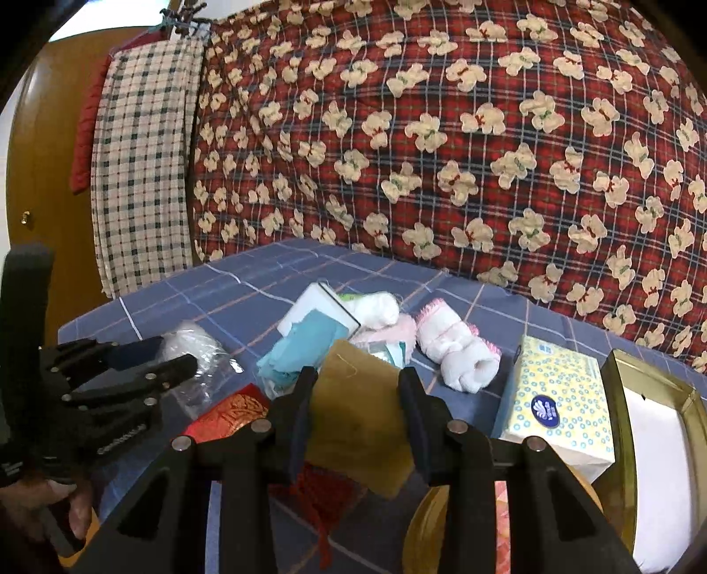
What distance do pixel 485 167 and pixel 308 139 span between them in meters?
0.370

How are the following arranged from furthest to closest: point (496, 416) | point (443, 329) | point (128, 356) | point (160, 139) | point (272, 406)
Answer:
1. point (160, 139)
2. point (443, 329)
3. point (496, 416)
4. point (128, 356)
5. point (272, 406)

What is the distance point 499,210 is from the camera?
1.266 ft

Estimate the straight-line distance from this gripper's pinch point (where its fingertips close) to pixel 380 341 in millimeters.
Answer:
84

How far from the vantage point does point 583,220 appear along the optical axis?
1.023 ft

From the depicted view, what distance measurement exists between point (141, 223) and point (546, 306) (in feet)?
3.805

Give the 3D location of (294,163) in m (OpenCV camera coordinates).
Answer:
(-0.145, -0.325, 0.555)

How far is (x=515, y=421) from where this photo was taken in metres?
0.136

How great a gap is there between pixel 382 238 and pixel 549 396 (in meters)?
0.440

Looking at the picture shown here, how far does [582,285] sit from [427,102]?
42.1 cm

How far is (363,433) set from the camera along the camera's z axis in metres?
0.102

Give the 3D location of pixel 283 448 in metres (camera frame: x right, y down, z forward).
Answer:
(-0.022, 0.042, 0.069)

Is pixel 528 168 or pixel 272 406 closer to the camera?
pixel 272 406

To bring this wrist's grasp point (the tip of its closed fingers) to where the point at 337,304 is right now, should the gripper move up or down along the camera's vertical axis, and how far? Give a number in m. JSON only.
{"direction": "up", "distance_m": 0.036}

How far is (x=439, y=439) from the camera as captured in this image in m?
0.074

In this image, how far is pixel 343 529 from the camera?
0.117 metres

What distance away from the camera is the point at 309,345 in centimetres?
18.2

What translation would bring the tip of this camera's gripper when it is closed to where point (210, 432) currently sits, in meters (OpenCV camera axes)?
(-0.089, 0.041, 0.004)

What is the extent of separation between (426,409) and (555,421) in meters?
0.116

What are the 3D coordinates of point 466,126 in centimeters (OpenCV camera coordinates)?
(17.8, -29.0, 34.5)

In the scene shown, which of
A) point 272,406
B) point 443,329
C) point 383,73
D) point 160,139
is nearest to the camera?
point 272,406

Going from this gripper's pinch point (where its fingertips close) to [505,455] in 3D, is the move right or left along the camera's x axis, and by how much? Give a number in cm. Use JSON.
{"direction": "right", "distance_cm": 4.5}

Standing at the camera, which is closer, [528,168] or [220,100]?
[528,168]

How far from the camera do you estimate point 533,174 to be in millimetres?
327

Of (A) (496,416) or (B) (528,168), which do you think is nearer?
(A) (496,416)

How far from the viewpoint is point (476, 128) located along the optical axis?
33.9 cm

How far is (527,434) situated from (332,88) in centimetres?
62.0
